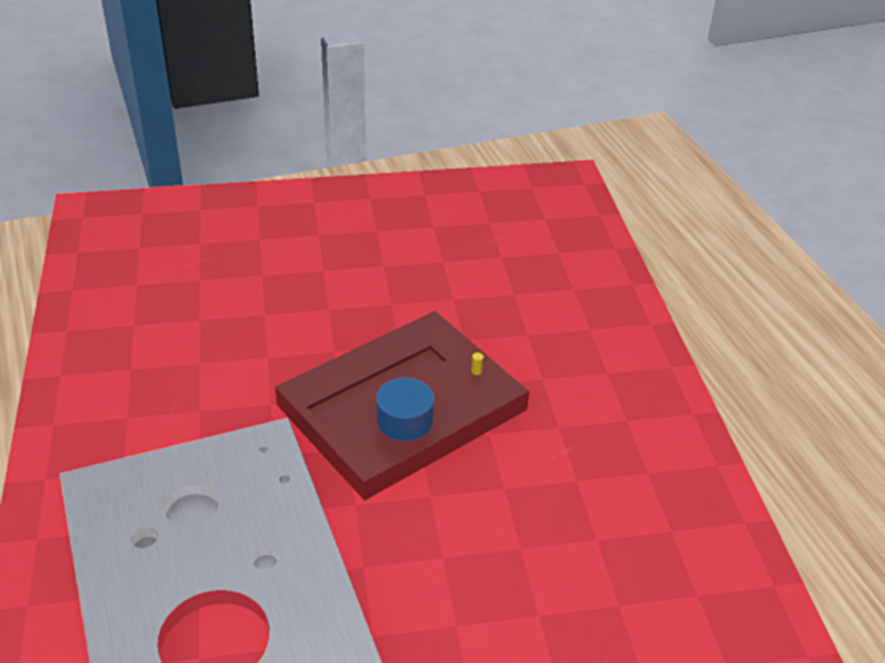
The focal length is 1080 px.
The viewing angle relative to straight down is 49 deg.
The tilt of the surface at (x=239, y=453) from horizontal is 0 deg.
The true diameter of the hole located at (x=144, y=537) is 0.014 m.
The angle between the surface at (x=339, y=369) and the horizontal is 0 deg.
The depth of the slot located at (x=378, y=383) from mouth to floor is 0.003 m.
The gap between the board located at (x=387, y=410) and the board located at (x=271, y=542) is 0.005 m.
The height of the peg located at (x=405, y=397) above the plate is 0.019 m.
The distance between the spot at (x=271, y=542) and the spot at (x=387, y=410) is 0.097 m.
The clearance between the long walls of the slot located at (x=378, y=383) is 0.017 m.
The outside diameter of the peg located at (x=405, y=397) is 0.033 m.
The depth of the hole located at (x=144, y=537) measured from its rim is 0.008 m.
